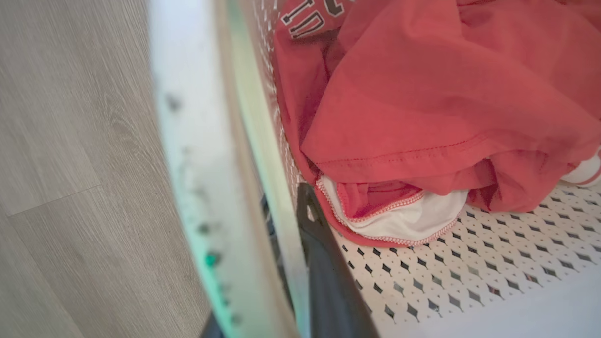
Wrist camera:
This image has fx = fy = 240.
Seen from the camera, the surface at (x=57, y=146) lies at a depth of 36.0 cm.
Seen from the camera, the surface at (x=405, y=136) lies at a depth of 12.9 cm.
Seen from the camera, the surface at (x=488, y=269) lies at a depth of 14.5 cm.
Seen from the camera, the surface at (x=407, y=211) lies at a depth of 15.6 cm.
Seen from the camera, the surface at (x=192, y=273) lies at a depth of 42.5 cm.
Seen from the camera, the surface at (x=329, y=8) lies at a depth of 12.2 cm.
